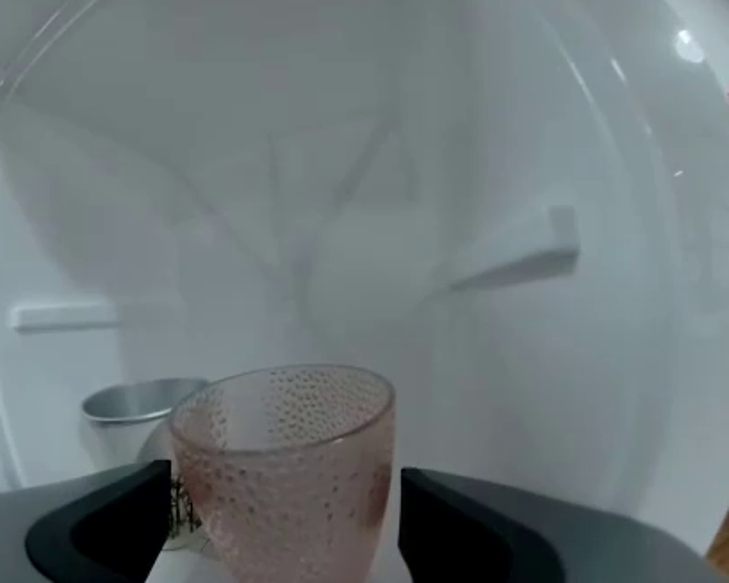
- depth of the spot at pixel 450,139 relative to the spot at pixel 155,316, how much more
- around 3.0 cm
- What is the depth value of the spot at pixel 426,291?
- around 19.6 cm
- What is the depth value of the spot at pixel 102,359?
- around 11.5 cm
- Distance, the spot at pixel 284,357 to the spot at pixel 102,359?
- around 13.5 cm
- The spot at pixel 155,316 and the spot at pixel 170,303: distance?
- around 2.1 cm
